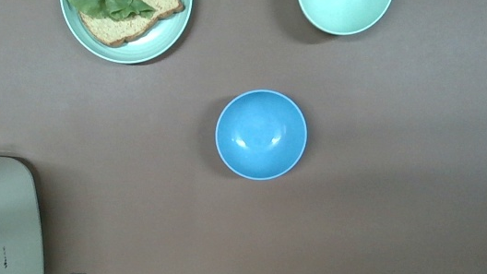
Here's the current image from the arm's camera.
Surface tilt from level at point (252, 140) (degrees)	4
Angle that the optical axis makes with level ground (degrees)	83
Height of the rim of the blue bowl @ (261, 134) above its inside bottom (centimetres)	4.6
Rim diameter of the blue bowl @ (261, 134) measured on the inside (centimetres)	12.6
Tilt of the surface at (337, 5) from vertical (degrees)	85
